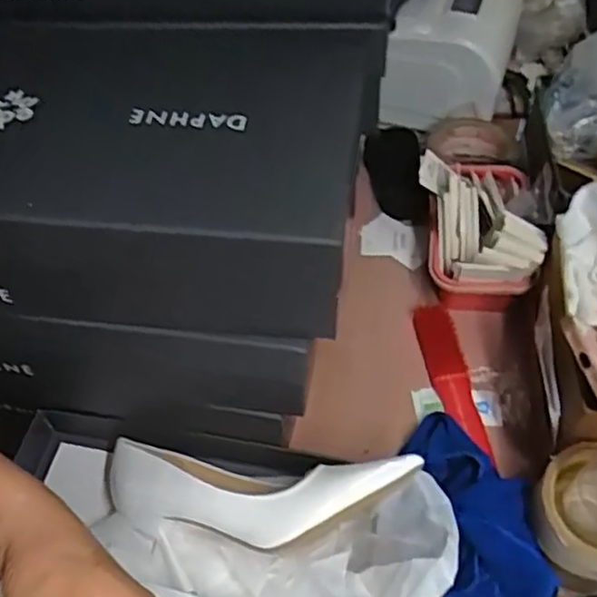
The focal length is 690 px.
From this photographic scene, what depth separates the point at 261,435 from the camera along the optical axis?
0.55 metres

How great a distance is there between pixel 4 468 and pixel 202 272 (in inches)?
5.79

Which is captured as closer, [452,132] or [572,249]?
[572,249]

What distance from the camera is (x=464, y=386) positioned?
2.045 feet

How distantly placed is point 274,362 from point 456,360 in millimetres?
235

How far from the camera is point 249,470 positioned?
1.924ft

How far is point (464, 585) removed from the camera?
49.2 cm

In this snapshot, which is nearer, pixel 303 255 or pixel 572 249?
pixel 303 255

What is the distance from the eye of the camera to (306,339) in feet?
1.44

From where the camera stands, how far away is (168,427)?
567 millimetres

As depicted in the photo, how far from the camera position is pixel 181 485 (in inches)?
20.44

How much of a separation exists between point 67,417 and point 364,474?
26.6cm

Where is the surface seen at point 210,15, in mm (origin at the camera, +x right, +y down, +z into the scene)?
(-63, -201, 498)

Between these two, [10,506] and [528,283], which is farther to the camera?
[528,283]

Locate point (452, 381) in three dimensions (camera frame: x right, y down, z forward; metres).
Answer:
(0.142, 0.077, 0.627)

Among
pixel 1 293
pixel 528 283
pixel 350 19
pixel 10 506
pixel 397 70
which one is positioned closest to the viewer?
pixel 10 506

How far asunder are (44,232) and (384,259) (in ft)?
1.36

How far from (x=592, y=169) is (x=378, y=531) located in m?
0.42

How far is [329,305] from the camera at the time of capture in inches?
16.11

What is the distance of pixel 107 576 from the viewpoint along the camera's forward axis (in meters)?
0.32

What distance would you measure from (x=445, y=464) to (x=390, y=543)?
91 millimetres

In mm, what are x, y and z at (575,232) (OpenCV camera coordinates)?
(232, -54, 572)

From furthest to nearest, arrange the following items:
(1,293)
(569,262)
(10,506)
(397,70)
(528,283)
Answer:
(397,70) > (528,283) > (569,262) > (1,293) > (10,506)
